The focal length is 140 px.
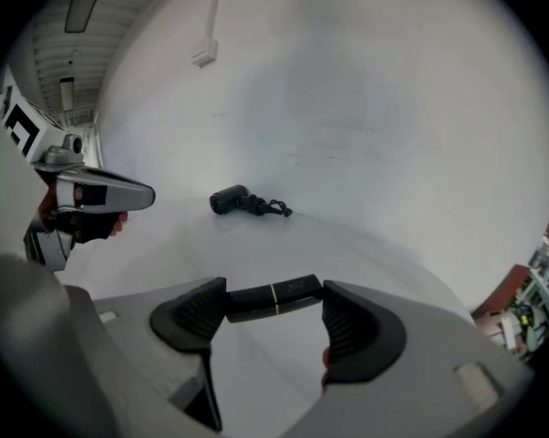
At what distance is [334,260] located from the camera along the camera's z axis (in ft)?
0.853

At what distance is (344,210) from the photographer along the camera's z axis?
37.3cm

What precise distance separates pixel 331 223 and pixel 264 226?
0.196 metres

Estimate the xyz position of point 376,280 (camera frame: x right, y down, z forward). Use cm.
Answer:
(18.6, 11.6, 20.8)

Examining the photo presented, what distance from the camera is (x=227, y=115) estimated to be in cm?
36.9

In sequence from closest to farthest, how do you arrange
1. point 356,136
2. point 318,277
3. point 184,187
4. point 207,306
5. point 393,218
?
point 207,306 < point 318,277 < point 356,136 < point 393,218 < point 184,187

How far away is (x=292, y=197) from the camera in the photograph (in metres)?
0.419

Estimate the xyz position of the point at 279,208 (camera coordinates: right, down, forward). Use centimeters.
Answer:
(1.5, -2.9, 39.4)

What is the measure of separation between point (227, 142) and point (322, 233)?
0.418 metres

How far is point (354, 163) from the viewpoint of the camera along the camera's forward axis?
1.017 feet

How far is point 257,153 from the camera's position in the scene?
39.7cm

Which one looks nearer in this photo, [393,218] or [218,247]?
[218,247]

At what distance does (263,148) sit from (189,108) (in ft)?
1.244

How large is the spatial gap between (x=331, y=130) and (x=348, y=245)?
289 mm

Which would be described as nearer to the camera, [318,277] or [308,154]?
[318,277]

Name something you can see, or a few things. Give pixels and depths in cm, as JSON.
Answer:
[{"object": "black tube", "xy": [273, 298], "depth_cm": 8.6}]

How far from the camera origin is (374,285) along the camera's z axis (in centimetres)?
20.1

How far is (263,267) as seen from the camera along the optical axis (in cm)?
24.8
